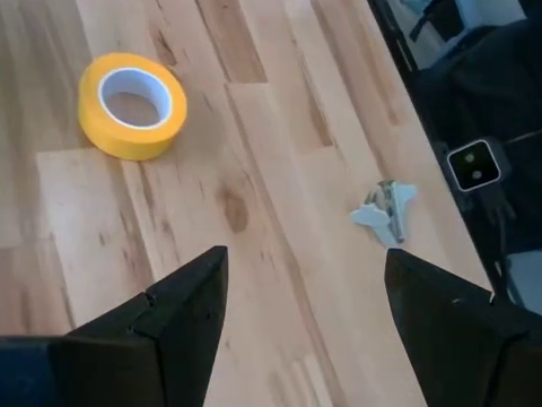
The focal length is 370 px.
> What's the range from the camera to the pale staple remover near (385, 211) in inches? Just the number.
12.3
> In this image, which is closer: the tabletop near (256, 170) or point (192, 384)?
point (192, 384)
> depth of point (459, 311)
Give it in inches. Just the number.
2.7
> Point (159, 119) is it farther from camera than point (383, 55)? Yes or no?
no
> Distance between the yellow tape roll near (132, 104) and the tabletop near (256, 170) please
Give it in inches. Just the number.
3.8
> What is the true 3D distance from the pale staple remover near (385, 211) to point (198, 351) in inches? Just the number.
10.5
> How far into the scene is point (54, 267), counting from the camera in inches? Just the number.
7.7
